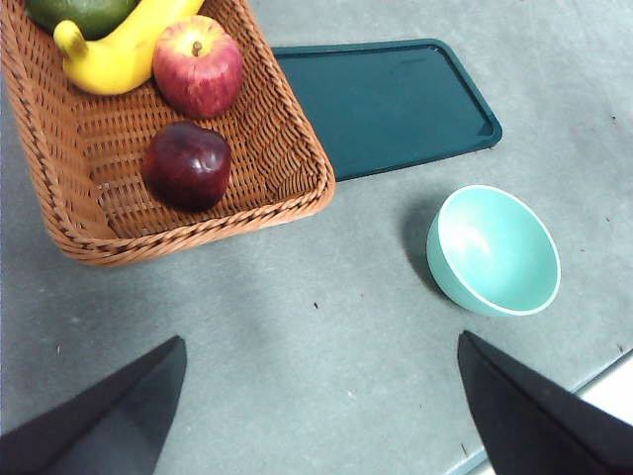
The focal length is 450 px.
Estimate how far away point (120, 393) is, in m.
0.090
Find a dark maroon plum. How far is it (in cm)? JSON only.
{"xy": [186, 164], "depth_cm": 30.7}
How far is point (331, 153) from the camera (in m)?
0.434
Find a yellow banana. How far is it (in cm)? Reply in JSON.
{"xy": [124, 50], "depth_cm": 33.9}
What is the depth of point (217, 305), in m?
0.337
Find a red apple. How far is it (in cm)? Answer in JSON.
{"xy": [199, 66], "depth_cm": 33.8}
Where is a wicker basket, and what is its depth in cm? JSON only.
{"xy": [288, 139], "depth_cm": 36.9}
